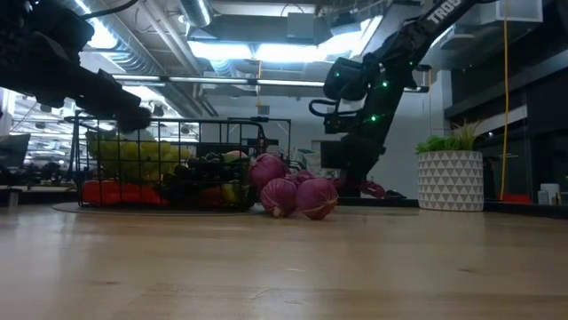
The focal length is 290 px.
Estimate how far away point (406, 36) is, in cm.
47.0
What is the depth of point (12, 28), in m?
0.27
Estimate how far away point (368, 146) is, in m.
0.43
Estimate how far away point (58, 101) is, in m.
0.35
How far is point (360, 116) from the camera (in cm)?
50.8
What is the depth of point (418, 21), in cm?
47.6
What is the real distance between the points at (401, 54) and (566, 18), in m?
0.23
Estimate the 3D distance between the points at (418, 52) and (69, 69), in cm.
48.3
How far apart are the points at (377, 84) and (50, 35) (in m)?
0.45
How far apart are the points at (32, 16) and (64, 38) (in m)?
0.03
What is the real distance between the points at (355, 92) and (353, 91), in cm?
1.5
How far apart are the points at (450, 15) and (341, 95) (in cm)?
20.7
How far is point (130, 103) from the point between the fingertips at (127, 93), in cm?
2.5
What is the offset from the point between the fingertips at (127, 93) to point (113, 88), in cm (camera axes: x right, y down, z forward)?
-0.1, 0.0, -2.6
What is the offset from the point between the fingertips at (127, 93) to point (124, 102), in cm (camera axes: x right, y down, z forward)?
-1.6, 0.5, 2.4
